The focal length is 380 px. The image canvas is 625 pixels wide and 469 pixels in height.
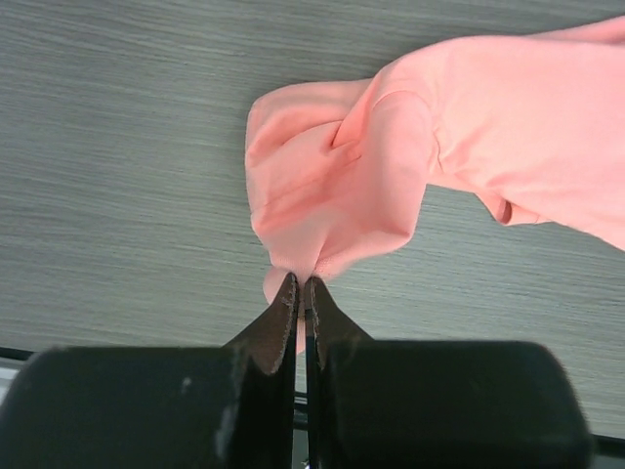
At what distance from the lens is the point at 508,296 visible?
309 millimetres

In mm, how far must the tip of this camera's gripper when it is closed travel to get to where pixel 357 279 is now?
166

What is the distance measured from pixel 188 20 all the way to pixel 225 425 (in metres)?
0.302

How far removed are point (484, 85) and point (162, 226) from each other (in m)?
0.259

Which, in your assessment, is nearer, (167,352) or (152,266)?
(167,352)

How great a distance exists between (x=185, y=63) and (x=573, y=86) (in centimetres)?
27.2

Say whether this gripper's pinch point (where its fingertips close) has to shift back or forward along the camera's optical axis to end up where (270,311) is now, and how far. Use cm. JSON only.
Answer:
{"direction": "back", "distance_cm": 4.4}

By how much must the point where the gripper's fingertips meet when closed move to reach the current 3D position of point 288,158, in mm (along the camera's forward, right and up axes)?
(104, -13, 70)

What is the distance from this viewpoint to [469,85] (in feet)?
0.848

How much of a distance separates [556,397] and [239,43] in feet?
0.956

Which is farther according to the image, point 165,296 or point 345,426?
point 165,296

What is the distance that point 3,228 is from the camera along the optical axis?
1.018ft

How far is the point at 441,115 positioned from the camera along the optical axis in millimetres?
263

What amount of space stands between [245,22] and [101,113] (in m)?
0.127

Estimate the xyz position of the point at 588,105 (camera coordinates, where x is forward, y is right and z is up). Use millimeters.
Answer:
(263, 191, 91)

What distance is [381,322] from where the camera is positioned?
1.044 ft

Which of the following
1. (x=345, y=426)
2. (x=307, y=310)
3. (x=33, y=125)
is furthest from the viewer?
(x=33, y=125)

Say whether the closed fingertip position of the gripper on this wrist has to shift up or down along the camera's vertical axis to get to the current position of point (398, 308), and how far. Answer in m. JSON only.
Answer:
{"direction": "down", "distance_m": 0.041}

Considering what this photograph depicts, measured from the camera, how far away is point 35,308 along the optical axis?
0.327m

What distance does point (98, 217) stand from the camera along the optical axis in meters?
0.305

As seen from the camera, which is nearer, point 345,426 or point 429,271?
point 345,426

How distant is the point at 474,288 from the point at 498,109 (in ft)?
0.450

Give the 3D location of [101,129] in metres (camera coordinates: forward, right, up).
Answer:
(0.288, -0.161, 0.081)

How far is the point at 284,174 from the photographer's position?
0.253 metres

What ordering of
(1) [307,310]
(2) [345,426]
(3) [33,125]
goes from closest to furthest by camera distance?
(2) [345,426], (1) [307,310], (3) [33,125]

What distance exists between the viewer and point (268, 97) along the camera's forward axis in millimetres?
268

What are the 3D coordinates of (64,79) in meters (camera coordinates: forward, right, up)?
(0.280, -0.184, 0.116)
